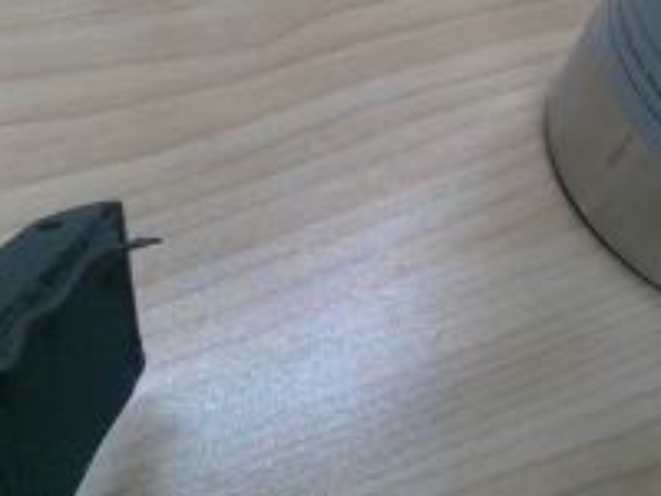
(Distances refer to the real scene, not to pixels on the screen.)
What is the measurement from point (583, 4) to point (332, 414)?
0.457 ft

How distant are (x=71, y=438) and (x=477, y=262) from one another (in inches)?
3.52

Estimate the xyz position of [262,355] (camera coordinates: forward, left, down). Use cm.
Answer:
(13.0, 1.2, 1.9)

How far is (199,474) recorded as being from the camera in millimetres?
118

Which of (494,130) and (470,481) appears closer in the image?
(470,481)

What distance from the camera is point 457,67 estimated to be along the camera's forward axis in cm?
17.6

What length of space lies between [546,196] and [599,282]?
2.3 centimetres

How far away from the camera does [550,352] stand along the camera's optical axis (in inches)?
5.46

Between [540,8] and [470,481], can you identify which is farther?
[540,8]

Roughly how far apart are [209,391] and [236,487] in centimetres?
1.7

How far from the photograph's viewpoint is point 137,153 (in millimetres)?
149

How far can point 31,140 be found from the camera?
0.482 feet

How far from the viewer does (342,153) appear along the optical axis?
0.157 m

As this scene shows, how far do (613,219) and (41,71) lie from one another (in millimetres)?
125

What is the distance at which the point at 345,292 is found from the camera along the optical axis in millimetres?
140

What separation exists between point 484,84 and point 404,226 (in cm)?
4.9

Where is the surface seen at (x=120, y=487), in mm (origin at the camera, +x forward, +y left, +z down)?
(116, 33, 38)

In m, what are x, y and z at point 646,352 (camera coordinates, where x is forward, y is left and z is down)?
(0.142, -0.064, 0.021)

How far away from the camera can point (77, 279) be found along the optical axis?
0.085m

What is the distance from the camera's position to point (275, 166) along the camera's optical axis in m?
0.153
